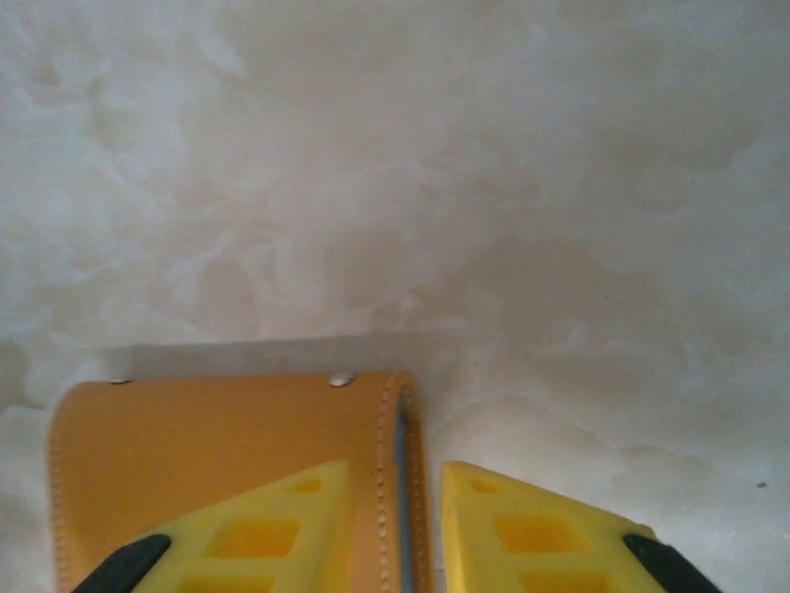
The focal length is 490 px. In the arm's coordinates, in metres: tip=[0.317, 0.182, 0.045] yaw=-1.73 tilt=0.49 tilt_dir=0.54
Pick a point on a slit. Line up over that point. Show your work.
Slit: pixel (403, 507)
Going straight down, the gripper lands at: (442, 425)
Error right in the picture ≈ -0.007 m
Error up in the picture ≈ -0.016 m
Picture right, in the arm's axes = (cos(yaw), sin(yaw)) = (cos(-1.73), sin(-1.73)) = (-0.159, -0.987)
Picture up, in the arm's axes = (-sin(yaw), cos(yaw)) = (0.987, -0.159)
Move = error right × picture right + error up × picture up = -0.007 × (-0.159, -0.987) + (-0.016) × (0.987, -0.159) = (-0.015, 0.009) m
Target = tip + move = (0.317, 0.182) + (-0.015, 0.009) = (0.302, 0.191) m
Length of the move = √((-0.015)² + 0.009²) = 0.017 m
Lined up before moving (within 0.02 m)? 0.017 < 0.02, so yes
